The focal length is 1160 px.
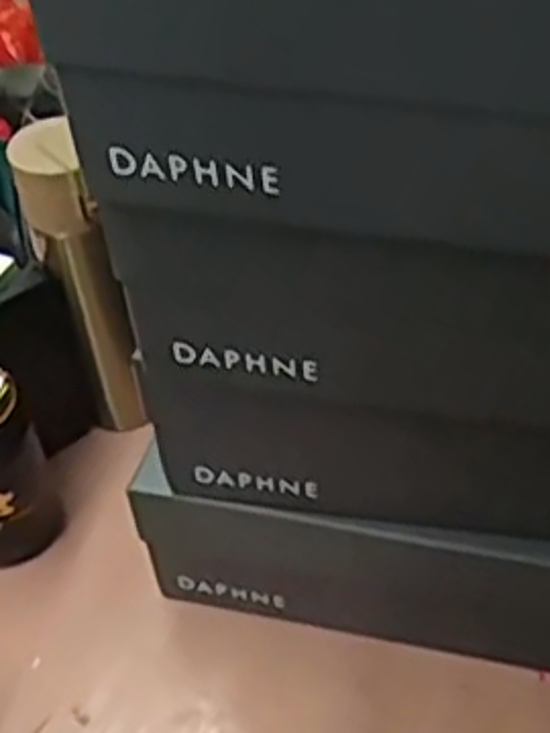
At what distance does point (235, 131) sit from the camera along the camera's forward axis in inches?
17.99

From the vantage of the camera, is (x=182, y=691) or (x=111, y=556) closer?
(x=182, y=691)

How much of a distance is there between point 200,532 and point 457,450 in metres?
0.194

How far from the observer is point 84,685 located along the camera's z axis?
29.24 inches

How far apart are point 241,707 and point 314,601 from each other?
79 mm

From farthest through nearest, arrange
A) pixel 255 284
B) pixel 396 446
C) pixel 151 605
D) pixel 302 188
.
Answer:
pixel 151 605 → pixel 396 446 → pixel 255 284 → pixel 302 188

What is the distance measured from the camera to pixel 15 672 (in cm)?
75.0

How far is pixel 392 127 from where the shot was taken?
1.418 feet

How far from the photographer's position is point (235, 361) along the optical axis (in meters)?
0.569

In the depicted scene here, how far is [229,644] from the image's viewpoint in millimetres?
751

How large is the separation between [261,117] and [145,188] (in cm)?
6.8

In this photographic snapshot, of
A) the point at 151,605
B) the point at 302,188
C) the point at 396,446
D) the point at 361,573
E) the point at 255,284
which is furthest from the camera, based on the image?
the point at 151,605

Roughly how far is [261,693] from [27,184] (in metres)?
0.353

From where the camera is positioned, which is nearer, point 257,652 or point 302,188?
point 302,188

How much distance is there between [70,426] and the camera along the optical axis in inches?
35.18

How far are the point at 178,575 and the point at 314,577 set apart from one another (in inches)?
3.79

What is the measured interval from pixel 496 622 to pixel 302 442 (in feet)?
0.594

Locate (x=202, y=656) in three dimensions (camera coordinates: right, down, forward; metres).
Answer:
(-0.046, 0.187, 0.746)

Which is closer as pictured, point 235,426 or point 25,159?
point 235,426

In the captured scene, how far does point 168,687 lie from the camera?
2.410 ft

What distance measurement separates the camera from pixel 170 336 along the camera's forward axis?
0.570 meters

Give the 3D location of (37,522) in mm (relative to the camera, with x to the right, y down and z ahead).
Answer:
(-160, 106, 799)

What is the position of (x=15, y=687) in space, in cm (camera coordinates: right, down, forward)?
(-16.4, 20.3, 74.3)
